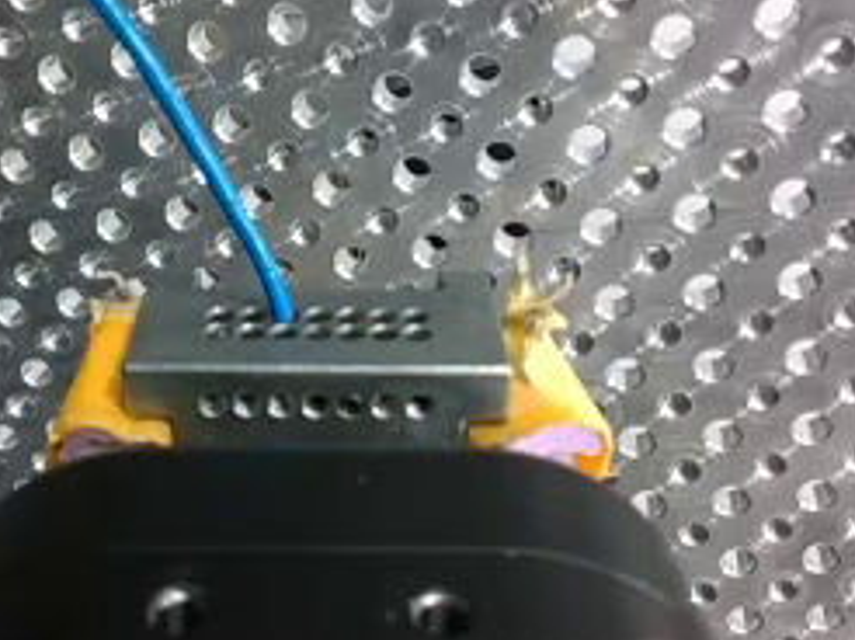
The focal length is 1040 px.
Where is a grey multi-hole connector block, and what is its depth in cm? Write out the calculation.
Position in the image: (380, 373)
Opposite edges: (126, 380), (504, 358)
Apparent span = sqrt((504 - 126)**2 + (380 - 358)**2) = 379 px
Actual span ~ 4.2 cm
Depth = focal length * actual span / apparent span = 1040 * 4.2 / 379 = 11.5 cm
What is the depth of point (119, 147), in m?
0.262
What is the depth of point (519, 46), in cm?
22.9
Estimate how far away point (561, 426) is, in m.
0.117
